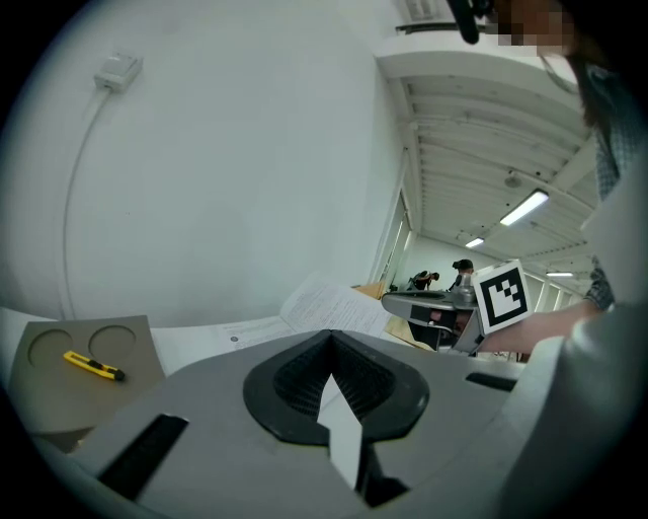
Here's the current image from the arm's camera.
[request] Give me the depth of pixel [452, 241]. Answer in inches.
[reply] Pixel [452, 241] sits about 161.9 inches away.
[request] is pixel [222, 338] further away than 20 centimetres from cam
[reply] Yes
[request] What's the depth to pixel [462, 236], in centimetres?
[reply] Somewhere near 356.3 centimetres.
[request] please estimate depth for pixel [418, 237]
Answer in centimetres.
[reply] Looks like 474.8 centimetres.
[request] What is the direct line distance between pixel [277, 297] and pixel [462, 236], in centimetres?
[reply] Straight line: 510.5 centimetres.
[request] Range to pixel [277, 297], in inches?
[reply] Roughly 24.6 inches from the viewpoint.
